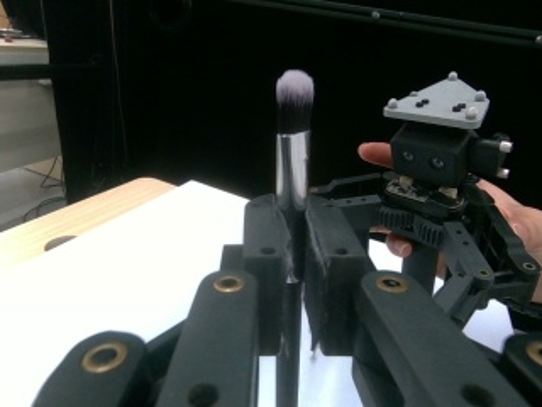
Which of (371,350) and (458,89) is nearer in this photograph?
(371,350)

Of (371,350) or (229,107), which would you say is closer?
(371,350)

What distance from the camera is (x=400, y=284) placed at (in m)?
0.072

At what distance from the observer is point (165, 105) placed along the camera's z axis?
1486 mm

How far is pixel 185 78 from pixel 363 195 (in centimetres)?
130.4

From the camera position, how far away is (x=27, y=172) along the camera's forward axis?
1840mm

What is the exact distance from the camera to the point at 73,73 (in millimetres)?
1198

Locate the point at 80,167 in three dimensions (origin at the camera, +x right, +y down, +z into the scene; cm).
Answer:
(-73.4, -14.0, 137.7)

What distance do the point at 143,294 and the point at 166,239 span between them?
0.355 feet

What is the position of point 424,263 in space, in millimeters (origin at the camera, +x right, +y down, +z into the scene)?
(111, 44, 271)

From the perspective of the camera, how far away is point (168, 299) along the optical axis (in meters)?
0.370

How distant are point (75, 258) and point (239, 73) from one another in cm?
105.7

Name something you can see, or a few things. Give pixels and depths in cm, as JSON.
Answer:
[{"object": "brush", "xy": [293, 160], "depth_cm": 9.4}]

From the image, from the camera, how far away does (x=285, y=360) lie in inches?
3.88

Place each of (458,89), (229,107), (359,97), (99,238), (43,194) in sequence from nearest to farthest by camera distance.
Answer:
1. (458,89)
2. (99,238)
3. (359,97)
4. (229,107)
5. (43,194)

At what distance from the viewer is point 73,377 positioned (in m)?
0.050

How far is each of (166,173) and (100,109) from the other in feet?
1.257

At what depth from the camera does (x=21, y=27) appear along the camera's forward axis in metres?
1.763
